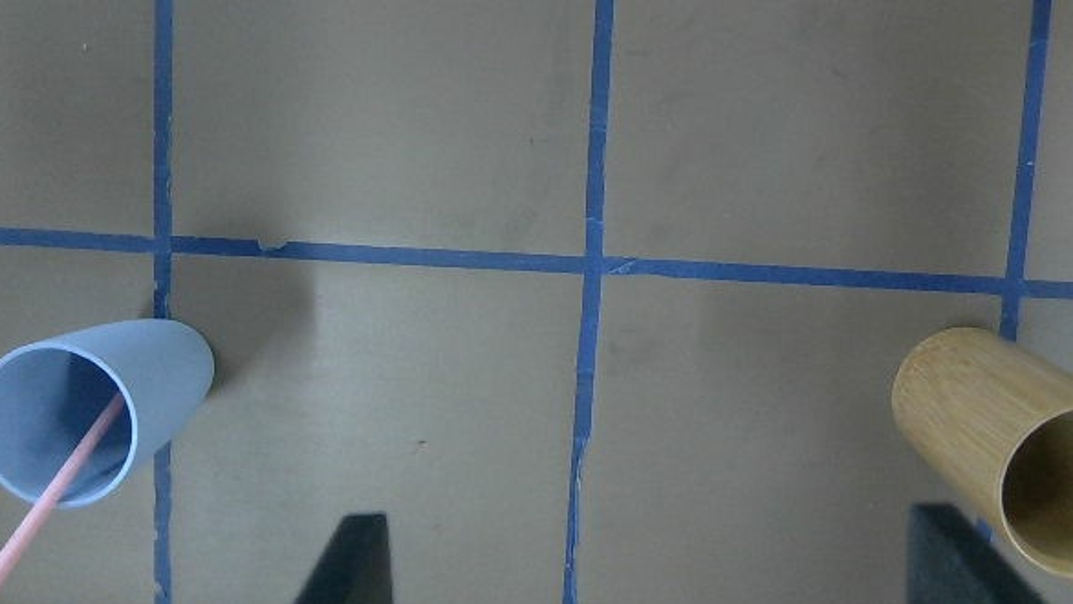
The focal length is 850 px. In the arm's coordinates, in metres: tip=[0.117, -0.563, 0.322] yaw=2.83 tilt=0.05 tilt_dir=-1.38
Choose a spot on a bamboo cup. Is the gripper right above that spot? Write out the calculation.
Bamboo cup: at (1059, 462)
Where the gripper would land: (616, 292)
Error right in the image ~ 0.226 m
Error up in the image ~ -0.085 m
Image right, in the arm's axes = (cos(yaw), sin(yaw)) = (cos(2.83), sin(2.83)) = (-0.952, 0.307)
Image up, in the arm's axes = (-sin(yaw), cos(yaw)) = (-0.307, -0.952)
Move = error right * image right + error up * image up = 0.226 * (-0.952, 0.307) + (-0.085) * (-0.307, -0.952) = (-0.189, 0.150) m
New position = tip + move = (0.117, -0.563) + (-0.189, 0.150) = (-0.072, -0.413) m
Length of the move = sqrt((-0.189)**2 + 0.150**2) = 0.241 m
Lined up (within 0.02 m)? 0.241 >= 0.02, so no
